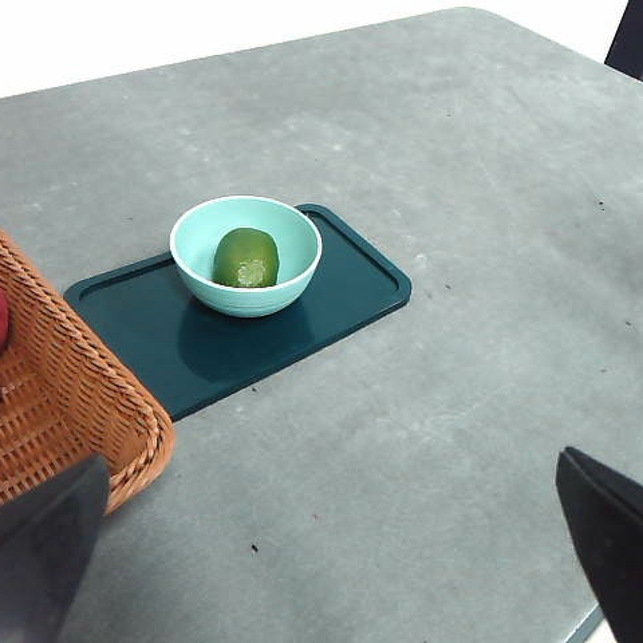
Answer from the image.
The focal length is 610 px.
Suppose a robot drags the dark tray seen at (193,354) a little to the right. Relative to the image, is that away from the centre or toward the centre?
Options: toward the centre | away from the centre
Answer: toward the centre
Suppose two grippers wait at opposite side edges of the image. Which one, right or left, has the shorter reach to the dark tray seen at (193,354)?
Options: right | left
Answer: left
